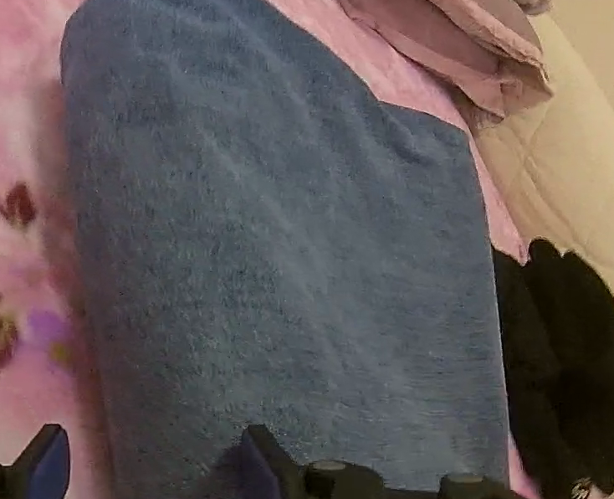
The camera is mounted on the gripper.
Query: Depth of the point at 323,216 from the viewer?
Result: About 26.9 cm.
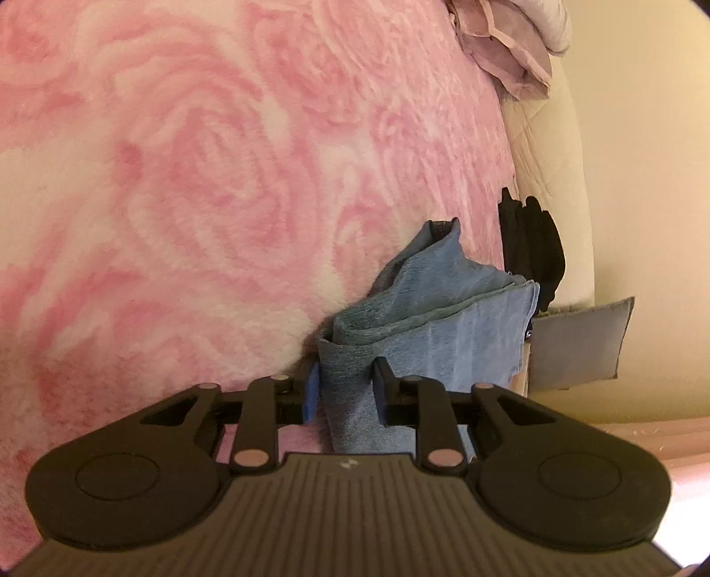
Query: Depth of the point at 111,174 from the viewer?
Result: About 8.7 cm.
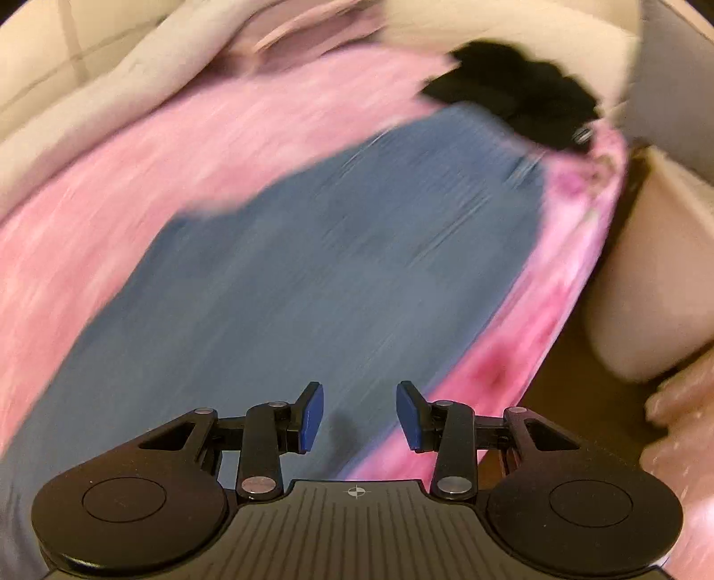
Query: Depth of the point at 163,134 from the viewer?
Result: About 48.0 cm.
